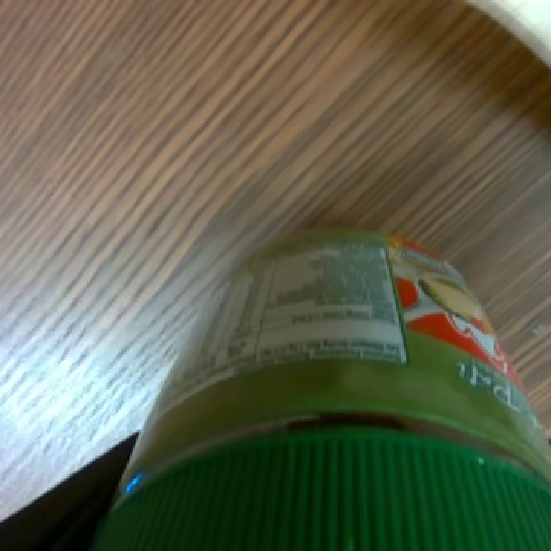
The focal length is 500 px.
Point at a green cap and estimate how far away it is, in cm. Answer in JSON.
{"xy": [319, 489], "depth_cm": 5.2}
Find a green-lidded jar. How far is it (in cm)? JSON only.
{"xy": [342, 435], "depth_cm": 5.7}
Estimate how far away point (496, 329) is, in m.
0.137
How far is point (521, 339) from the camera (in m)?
0.137
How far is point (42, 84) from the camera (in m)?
0.131
